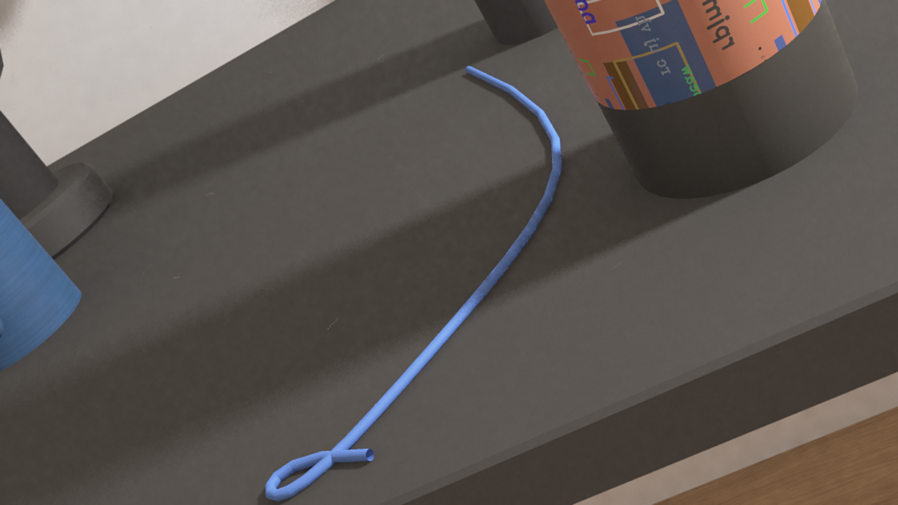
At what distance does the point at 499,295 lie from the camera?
38.1 cm

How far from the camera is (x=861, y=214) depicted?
30.8 cm

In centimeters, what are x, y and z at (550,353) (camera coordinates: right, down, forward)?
(3.4, 3.3, 33.4)

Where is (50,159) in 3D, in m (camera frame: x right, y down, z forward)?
(-0.454, -0.106, 1.146)

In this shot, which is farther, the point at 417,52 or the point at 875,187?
the point at 417,52

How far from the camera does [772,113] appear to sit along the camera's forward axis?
1.114 feet

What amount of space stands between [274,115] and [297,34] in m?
0.237

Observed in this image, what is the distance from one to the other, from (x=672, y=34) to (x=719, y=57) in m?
0.017

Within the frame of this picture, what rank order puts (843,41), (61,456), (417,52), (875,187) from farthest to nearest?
(417,52)
(61,456)
(843,41)
(875,187)

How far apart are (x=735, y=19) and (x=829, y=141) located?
60 mm

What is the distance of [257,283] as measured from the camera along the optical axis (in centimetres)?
51.6

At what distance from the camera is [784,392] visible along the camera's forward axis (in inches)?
11.51

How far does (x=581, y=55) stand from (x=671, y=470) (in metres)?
1.113

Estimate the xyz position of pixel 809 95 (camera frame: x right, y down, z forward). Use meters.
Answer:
(0.123, -0.053, 0.342)

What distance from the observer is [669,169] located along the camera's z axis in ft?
1.190

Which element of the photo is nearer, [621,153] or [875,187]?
[875,187]

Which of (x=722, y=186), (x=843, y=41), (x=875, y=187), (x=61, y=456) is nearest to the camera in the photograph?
(x=875, y=187)

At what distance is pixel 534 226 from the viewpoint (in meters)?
0.406

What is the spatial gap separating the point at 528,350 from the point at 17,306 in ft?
1.294

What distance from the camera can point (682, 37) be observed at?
327 millimetres

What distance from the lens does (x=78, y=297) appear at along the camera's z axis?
65.0cm

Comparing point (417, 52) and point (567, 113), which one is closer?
point (567, 113)

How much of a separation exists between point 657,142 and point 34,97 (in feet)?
3.055
